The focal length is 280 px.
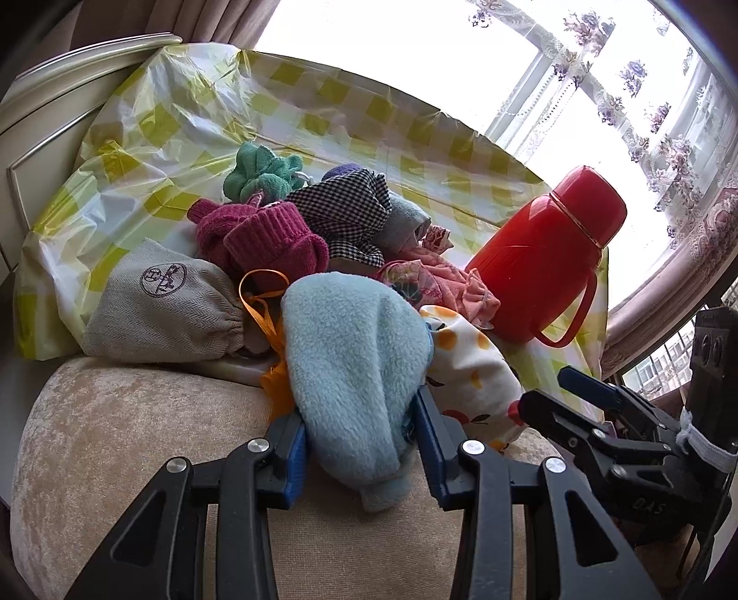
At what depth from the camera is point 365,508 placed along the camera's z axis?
10.0 cm

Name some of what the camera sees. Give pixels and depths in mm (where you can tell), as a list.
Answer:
- crinkled yellow-and-white checked plastic sheet (152, 134): 234 mm
- beige plush cushion (115, 443)

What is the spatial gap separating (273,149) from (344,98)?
0.733ft

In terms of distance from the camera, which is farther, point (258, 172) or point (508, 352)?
point (508, 352)

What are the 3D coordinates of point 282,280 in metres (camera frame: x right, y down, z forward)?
(-0.052, -0.024, 0.176)

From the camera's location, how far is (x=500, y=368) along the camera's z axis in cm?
15.3

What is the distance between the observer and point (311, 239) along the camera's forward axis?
18.2 centimetres

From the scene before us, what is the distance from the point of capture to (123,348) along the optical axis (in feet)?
0.439

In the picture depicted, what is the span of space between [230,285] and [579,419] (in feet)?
0.745

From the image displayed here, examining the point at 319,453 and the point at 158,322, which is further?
the point at 158,322

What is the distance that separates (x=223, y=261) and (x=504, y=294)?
0.286m

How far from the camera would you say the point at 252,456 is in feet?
0.243

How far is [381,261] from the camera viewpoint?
0.827 ft

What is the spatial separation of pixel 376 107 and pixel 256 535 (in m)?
0.674

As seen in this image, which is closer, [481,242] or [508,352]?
[508,352]

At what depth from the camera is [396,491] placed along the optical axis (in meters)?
0.102

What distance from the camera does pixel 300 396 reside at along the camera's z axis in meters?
0.099

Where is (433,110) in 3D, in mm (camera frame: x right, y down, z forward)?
(161, -479, 511)
